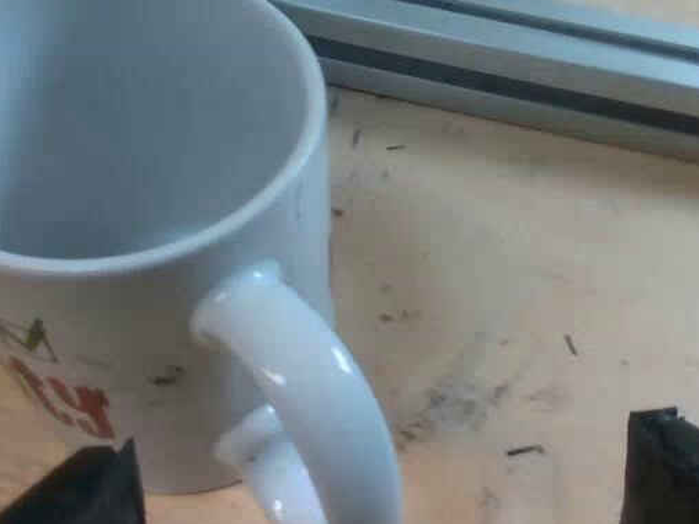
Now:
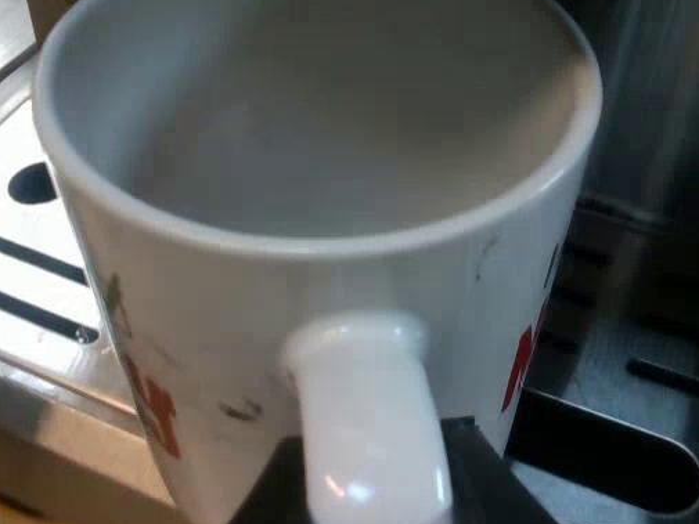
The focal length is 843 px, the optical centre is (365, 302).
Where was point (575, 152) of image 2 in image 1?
moved
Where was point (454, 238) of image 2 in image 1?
moved
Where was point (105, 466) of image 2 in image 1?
out of view
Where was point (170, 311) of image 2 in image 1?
moved
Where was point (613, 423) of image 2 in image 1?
out of view
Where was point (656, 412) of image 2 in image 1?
out of view
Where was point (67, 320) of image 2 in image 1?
out of view
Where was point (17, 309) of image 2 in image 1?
out of view
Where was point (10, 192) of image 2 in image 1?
out of view
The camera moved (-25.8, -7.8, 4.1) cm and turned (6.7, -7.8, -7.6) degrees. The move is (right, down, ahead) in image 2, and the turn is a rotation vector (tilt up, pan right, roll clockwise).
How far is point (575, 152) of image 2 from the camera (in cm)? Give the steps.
Match in image 1: it moved, so can't triangulate
Estimated depth ≈ 12.0 cm
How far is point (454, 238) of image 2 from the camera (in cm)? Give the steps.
Match in image 1: it moved, so can't triangulate
Estimated depth ≈ 10.8 cm
